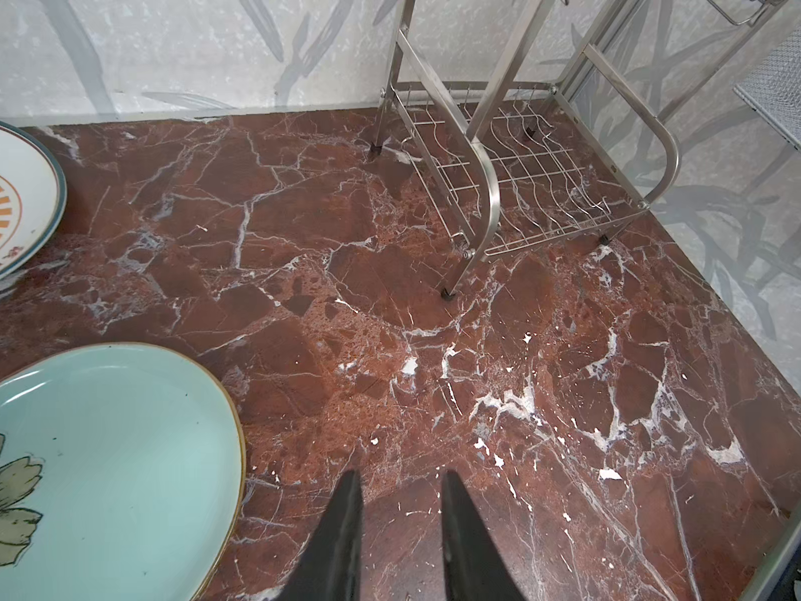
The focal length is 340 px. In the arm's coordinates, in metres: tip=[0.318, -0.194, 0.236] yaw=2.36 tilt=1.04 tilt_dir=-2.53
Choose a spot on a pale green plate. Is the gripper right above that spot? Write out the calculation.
Pale green plate: pixel (84, 458)
Where the gripper would land: (330, 508)
Error right in the image ≈ -0.178 m
Error up in the image ≈ 0.029 m
Image right, in the arm's axes = (cos(yaw), sin(yaw)) = (cos(2.36), sin(2.36)) = (-0.710, 0.704)
Image up, in the arm's axes = (-sin(yaw), cos(yaw)) = (-0.704, -0.710)
Move = error right × image right + error up × image up = -0.178 × (-0.710, 0.704) + 0.029 × (-0.704, -0.710) = (0.106, -0.146) m
Goal = tip + move = (0.318, -0.194) + (0.106, -0.146) = (0.424, -0.340) m
Length of the move = √(0.106² + (-0.146)²) = 0.180 m
Lined up (within 0.02 m)? 0.180 ≥ 0.02, so no
